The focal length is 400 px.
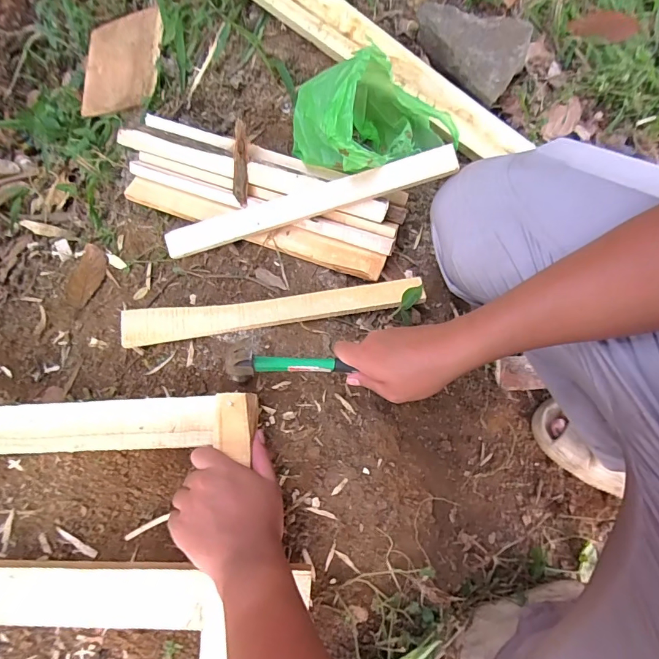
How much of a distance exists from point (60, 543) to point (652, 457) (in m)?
0.595

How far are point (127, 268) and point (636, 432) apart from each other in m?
0.643

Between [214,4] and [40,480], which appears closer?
[40,480]

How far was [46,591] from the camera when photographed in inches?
16.23

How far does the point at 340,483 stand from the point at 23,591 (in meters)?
0.346

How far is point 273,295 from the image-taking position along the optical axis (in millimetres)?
550

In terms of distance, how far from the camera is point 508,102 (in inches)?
24.96

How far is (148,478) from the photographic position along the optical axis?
0.475m

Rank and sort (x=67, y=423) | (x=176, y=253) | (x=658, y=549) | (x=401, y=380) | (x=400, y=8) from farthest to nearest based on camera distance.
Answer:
(x=400, y=8) > (x=176, y=253) > (x=67, y=423) > (x=401, y=380) > (x=658, y=549)

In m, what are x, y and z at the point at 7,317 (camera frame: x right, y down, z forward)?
(-0.495, -0.018, 0.620)

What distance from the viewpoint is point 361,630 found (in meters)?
0.473

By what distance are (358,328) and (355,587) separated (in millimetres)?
314

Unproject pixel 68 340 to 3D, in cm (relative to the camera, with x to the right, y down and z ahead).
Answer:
(-36.0, 1.5, 55.6)

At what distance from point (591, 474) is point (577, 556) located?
122mm

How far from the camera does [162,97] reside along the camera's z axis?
713mm

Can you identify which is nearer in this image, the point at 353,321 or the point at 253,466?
the point at 253,466

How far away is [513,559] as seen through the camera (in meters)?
0.550

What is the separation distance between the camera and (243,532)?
1.215 feet

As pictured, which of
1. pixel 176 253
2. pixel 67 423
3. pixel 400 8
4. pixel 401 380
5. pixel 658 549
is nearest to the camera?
pixel 658 549

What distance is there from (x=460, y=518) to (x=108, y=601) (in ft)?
1.442

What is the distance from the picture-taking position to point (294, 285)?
0.558 metres

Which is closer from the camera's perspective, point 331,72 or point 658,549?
point 658,549

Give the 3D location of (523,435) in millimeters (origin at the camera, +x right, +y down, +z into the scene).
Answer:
(317, 173, 662)
